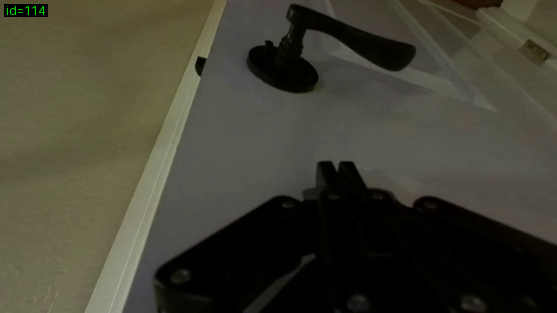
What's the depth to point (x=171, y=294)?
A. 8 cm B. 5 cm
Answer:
A.
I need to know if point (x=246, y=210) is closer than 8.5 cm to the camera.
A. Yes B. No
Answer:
B.
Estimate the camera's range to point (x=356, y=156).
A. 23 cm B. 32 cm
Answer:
A.
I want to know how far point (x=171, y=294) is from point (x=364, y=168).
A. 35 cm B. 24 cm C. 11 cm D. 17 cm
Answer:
D.
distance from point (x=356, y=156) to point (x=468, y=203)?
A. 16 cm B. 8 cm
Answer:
B.
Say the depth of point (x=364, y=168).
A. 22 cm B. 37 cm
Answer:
A.
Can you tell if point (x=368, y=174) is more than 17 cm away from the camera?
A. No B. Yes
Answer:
B.
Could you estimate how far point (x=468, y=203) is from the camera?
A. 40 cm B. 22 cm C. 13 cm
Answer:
B.
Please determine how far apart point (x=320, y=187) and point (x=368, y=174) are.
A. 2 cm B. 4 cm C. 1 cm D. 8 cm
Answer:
D.
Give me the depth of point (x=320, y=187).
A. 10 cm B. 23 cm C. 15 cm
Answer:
C.
